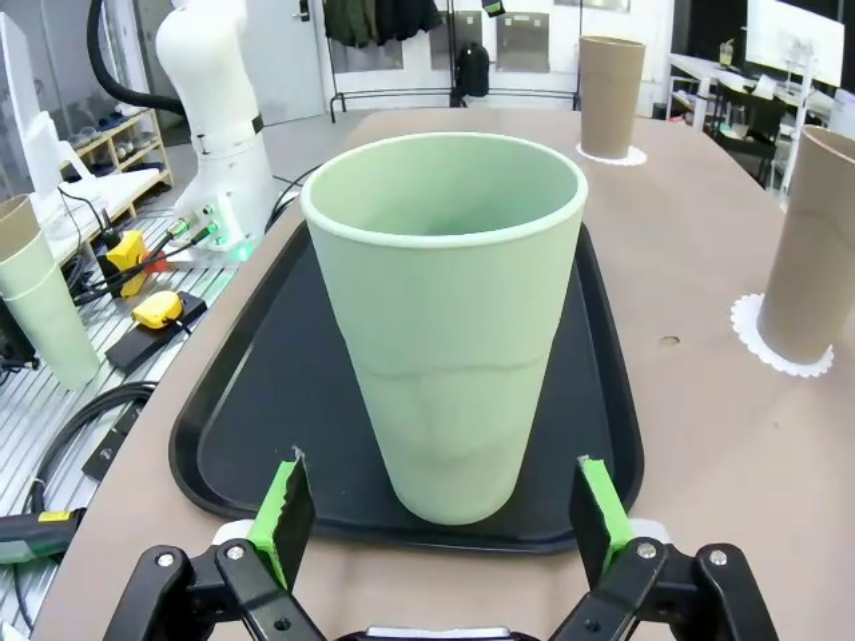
Splitting the image down the middle and listing items per half, on which half's list, right or left, does the tray at x=277, y=390 appear?

Left.

If the camera were centred on the mint cup at x=456, y=254 and should pan to centre the brown cup at x=609, y=60, which pan direction would be an error, left or right?

Left.

If y grows downward from the top of the photo, does the mint cup at x=456, y=254 have a smaller y than the brown cup at x=609, y=60?

No.

If a caption for this image read 'the brown cup at x=609, y=60 is on the right, the mint cup at x=456, y=254 is on the left', would the caption contain an error?

No.

If the mint cup at x=456, y=254 gets picked up only if it is not closer to the camera than the brown cup at x=609, y=60, does the mint cup at x=456, y=254 get picked up?

No.

